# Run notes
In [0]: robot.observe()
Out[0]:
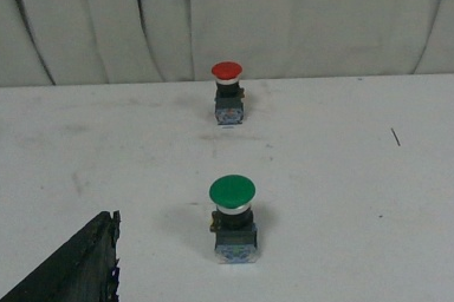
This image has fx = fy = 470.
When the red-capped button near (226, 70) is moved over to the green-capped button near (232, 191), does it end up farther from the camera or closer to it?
closer

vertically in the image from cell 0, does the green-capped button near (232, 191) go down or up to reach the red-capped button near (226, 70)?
up

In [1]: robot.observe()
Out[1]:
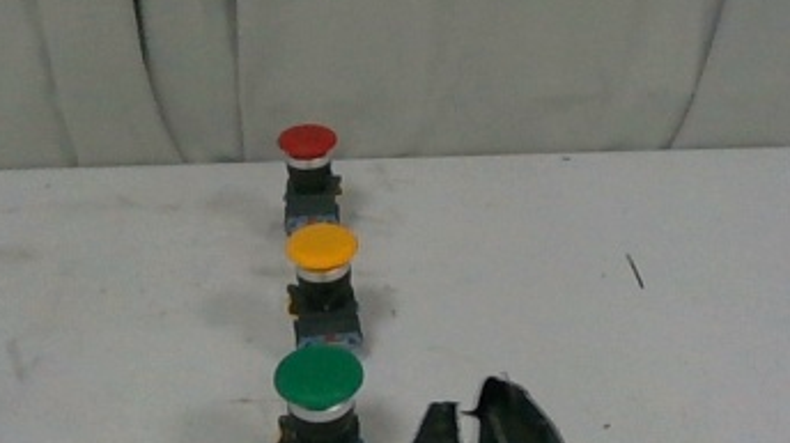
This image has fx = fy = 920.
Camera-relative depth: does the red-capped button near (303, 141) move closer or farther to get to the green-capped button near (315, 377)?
closer

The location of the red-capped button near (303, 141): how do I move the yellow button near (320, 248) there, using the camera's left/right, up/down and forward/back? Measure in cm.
1.4 centimetres left, 6.4 centimetres up and 10.6 centimetres forward

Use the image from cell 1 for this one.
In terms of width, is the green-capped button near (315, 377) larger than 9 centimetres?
no

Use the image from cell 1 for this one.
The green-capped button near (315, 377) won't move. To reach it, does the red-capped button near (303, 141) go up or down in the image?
down

